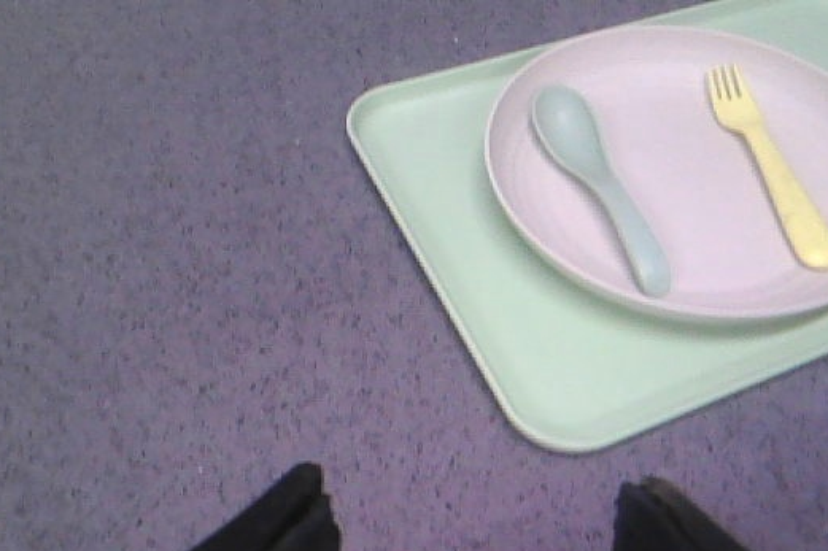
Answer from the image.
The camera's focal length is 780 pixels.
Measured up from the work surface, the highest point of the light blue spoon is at 23 mm.
